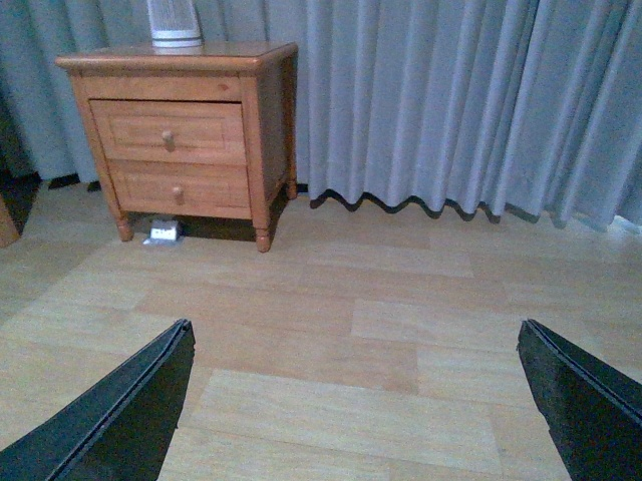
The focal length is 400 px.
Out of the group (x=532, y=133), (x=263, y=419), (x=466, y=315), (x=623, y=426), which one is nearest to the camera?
(x=623, y=426)

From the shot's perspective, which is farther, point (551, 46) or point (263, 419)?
point (551, 46)

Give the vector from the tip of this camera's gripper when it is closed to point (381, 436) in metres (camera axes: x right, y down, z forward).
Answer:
(0.092, 0.293, 0.554)

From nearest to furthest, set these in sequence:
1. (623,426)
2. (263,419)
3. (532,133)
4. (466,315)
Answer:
1. (623,426)
2. (263,419)
3. (466,315)
4. (532,133)

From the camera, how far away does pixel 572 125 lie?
3.553ft

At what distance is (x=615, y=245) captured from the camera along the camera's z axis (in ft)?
3.693

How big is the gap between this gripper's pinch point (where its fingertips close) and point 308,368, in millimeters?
711

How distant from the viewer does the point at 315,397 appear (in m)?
0.721

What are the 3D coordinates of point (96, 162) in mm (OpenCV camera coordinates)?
(-568, -209, 1005)

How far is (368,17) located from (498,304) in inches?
30.58

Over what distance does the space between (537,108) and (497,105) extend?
0.115 meters

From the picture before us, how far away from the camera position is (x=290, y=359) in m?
0.797

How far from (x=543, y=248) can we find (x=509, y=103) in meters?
0.412

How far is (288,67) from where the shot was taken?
1.095 m

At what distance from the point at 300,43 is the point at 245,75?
0.317 metres

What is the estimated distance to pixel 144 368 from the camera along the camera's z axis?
3.13 inches

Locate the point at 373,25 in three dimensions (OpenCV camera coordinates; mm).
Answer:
(135, -564, 1016)

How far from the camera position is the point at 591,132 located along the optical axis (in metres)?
1.059

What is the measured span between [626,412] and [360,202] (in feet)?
4.267

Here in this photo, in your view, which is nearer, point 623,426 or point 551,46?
point 623,426

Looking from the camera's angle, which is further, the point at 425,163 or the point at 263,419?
the point at 425,163

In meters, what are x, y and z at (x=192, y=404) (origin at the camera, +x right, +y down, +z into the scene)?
(-0.228, 0.282, 0.704)

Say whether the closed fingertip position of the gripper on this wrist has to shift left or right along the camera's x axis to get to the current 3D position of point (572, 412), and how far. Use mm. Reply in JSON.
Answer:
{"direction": "right", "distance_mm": 44}

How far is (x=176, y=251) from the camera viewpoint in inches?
43.89

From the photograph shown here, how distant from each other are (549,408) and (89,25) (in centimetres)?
135.6

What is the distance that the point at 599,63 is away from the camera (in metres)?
0.992

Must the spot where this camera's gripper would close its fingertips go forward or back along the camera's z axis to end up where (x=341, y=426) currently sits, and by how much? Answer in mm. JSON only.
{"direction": "forward", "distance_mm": 570}
